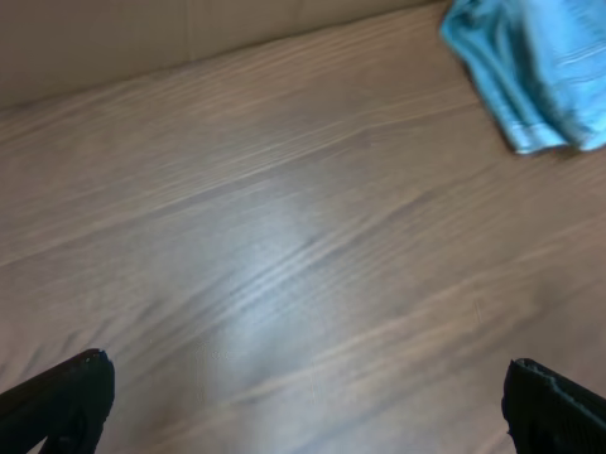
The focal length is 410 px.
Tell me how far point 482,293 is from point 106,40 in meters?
0.499

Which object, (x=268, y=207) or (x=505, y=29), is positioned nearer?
(x=268, y=207)

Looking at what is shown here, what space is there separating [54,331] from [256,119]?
1.029ft

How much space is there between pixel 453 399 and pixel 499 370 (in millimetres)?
69

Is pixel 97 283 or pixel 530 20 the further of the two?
pixel 530 20

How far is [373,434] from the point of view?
16.90 inches

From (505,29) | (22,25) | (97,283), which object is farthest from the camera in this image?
(505,29)

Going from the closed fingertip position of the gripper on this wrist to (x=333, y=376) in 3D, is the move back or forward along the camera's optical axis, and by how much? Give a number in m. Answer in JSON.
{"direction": "forward", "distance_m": 0.343}

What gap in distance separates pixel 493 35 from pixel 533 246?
11.82 inches

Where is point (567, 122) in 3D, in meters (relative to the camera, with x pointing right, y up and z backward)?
(0.345, 0.136, -0.522)

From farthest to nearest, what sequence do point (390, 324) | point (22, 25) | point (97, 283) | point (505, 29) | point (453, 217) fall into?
point (505, 29)
point (453, 217)
point (390, 324)
point (97, 283)
point (22, 25)

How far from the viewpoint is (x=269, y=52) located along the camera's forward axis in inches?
20.77

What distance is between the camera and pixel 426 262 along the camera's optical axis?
49.1 centimetres

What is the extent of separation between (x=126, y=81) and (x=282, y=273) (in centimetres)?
28.8

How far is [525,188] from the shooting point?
546mm

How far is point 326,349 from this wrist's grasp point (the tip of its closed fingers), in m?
0.363

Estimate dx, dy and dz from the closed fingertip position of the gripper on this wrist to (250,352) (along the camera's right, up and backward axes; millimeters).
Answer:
(-56, -97, -334)

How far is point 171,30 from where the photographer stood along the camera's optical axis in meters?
0.432

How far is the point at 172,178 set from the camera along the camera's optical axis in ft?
1.517

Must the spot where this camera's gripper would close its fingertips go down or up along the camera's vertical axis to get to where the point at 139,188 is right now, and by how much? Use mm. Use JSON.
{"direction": "up", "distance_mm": 76}

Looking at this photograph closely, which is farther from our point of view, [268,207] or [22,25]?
[268,207]

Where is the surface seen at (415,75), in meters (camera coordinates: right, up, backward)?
(0.156, 0.210, -0.561)

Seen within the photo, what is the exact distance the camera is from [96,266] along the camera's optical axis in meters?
0.424

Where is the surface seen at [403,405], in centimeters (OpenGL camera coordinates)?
(11.0, -19.5, -44.3)

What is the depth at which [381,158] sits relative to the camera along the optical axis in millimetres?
517

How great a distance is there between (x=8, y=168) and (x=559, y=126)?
660mm

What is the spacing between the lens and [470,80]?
1.887 ft
